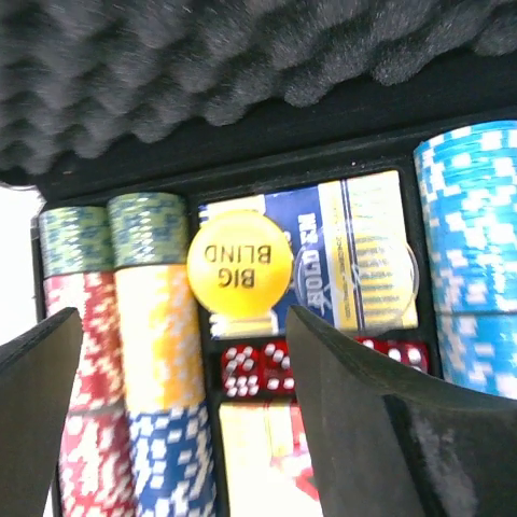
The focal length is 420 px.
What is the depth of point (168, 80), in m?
0.164
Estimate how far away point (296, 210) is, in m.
0.192
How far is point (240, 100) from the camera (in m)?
0.174
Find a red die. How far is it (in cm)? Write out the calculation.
Pixel: (242, 379)
Edges: (239, 345), (243, 396)
Span in the image = sqrt((243 - 239)^2 + (396 - 345)^2) = 51 px
Actual span ≈ 2.4 cm
Depth = focal length * actual span / span in the image = 420 * 2.4 / 51 = 19.8 cm
